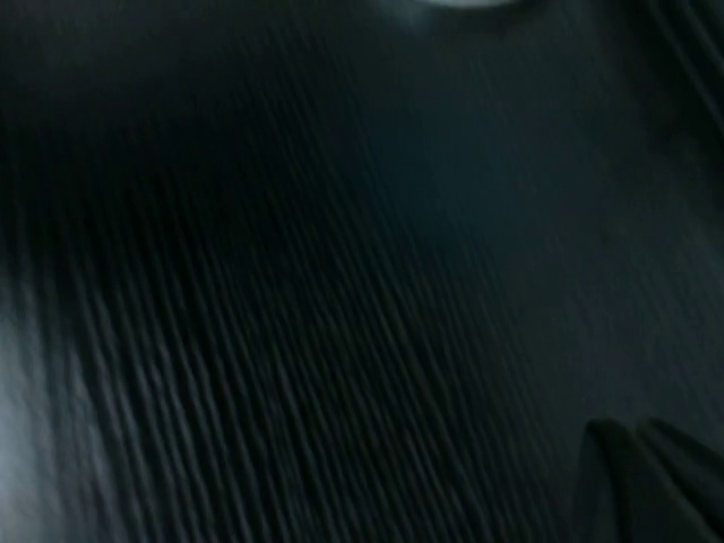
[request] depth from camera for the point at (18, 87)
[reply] About 24.2cm from the camera.
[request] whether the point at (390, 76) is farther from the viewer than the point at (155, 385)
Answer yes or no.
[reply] Yes
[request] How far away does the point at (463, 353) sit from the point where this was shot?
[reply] Depth: 21.1cm.
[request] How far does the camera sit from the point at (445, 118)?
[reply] 23.8cm from the camera.
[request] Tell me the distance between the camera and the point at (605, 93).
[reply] It's roughly 24.3cm from the lens.
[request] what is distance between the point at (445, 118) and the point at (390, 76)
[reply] That's roughly 2.5cm.
